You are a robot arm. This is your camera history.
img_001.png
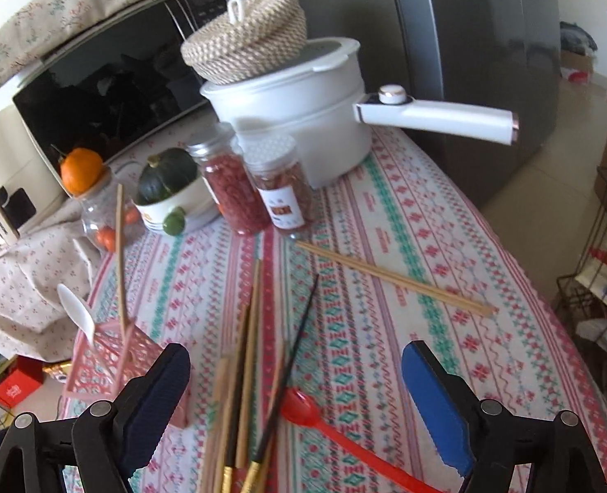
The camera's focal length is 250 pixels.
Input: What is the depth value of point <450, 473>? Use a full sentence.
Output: In camera coordinates, point <450, 473> has a depth of 15.8 cm.
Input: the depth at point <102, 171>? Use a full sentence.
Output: The estimated depth of point <102, 171> from the camera is 41.8 cm.
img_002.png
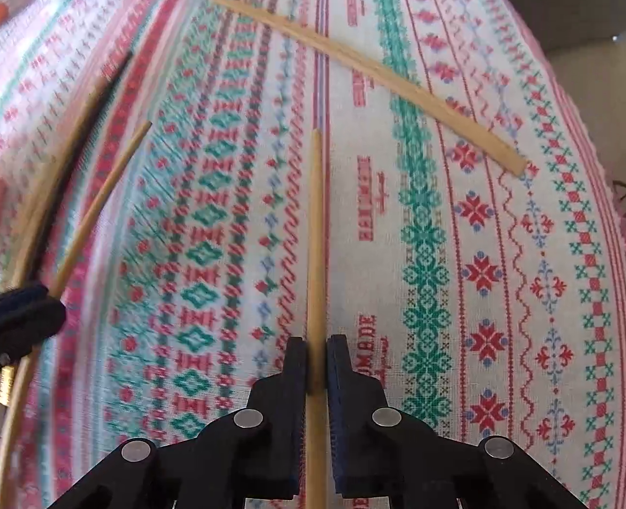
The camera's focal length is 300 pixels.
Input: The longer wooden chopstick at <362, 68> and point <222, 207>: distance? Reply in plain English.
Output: Straight-line distance, the longer wooden chopstick at <362, 68> to point <222, 207>: 10.7 cm.
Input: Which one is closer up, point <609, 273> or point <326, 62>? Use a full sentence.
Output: Of point <609, 273> and point <326, 62>, the camera is closer to point <609, 273>.
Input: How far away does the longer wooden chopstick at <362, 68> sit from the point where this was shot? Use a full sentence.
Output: The z-distance from the camera to the longer wooden chopstick at <362, 68> is 17.6 cm.
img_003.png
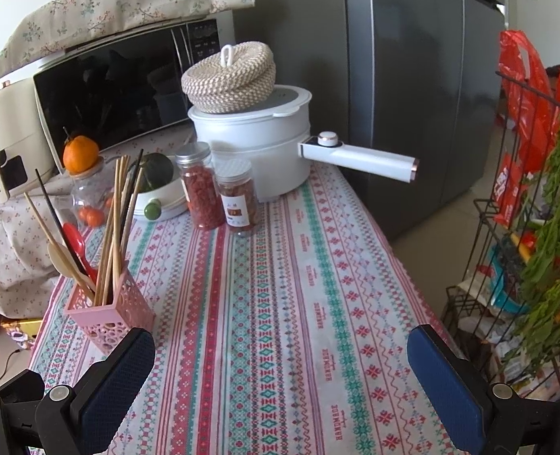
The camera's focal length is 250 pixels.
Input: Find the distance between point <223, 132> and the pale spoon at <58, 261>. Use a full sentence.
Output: The direct distance between point <223, 132> and the pale spoon at <58, 261> works out to 32.5 cm.
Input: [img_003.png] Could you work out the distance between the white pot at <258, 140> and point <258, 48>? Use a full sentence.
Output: The white pot at <258, 140> and point <258, 48> are 17.3 cm apart.
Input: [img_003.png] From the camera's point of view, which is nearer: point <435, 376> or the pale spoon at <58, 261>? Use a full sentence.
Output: Depth-wise, of point <435, 376> and the pale spoon at <58, 261>, the nearer is point <435, 376>.
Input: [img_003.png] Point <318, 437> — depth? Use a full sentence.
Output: The distance from the camera to point <318, 437> is 23.6 cm.
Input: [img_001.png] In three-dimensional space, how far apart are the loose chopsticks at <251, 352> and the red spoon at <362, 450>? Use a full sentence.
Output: The straight-line distance between the loose chopsticks at <251, 352> and the red spoon at <362, 450> is 14.3 cm.
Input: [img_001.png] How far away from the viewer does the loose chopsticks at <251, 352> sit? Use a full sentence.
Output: The distance from the camera to the loose chopsticks at <251, 352> is 28.3 cm.
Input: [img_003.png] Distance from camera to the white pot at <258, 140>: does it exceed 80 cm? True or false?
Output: false
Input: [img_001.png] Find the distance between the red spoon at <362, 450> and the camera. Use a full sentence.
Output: The camera sees the red spoon at <362, 450> at a depth of 19.4 cm.
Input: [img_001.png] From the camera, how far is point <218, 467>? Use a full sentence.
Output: Measured from the camera, point <218, 467> is 20.3 cm away.
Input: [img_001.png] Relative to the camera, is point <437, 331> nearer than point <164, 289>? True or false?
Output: true
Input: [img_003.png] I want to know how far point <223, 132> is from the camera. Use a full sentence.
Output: The distance between the camera and point <223, 132> comes out to 47.7 cm.
